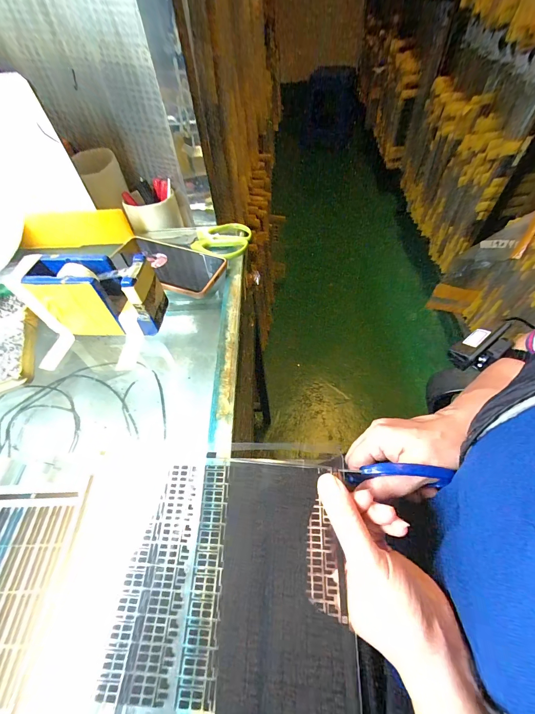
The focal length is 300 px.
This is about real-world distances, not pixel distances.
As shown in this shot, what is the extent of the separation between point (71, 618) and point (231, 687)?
0.379ft

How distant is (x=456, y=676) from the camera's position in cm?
16.5

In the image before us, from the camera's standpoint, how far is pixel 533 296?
741 mm

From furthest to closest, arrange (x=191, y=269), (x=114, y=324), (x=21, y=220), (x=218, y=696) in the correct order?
(x=191, y=269) → (x=21, y=220) → (x=114, y=324) → (x=218, y=696)

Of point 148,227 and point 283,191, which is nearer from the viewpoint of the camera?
point 148,227

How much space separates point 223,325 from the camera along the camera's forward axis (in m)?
0.348

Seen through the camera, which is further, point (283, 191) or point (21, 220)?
point (283, 191)

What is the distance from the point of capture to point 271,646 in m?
0.187

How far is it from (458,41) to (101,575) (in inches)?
75.10

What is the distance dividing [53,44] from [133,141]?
0.125m

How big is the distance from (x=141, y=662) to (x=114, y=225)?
0.483 metres

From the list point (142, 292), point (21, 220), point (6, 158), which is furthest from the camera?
point (21, 220)

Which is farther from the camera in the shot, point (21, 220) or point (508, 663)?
point (21, 220)

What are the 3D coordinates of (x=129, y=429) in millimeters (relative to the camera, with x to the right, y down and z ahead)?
(-219, 115, 470)

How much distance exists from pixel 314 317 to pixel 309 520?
111.2 centimetres

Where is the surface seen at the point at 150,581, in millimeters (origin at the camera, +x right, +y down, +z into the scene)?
(-83, 160, 210)

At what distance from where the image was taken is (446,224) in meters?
1.169

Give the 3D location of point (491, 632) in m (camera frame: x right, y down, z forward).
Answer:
(0.125, 0.153, 0.164)

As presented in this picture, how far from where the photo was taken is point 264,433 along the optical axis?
104.9cm

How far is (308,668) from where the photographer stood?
0.179 m

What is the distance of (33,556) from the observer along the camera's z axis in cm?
22.4

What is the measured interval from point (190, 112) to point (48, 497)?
16.81 inches

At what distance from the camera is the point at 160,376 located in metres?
0.500
